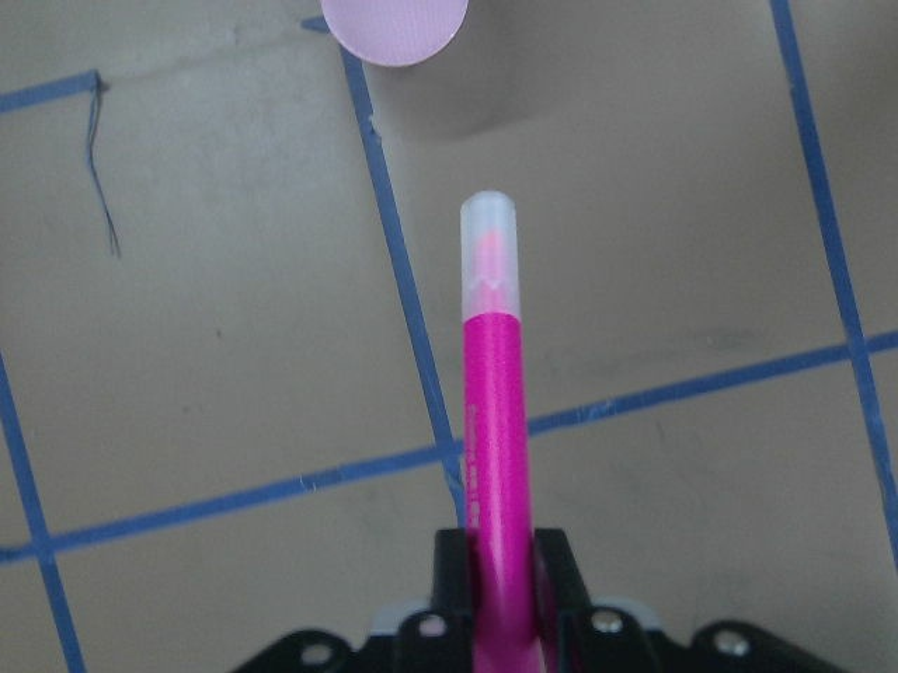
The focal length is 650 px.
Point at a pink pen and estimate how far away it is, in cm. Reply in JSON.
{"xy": [500, 533], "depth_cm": 14.3}
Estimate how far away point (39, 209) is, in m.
0.369
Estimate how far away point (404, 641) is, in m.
0.109
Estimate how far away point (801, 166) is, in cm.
36.5
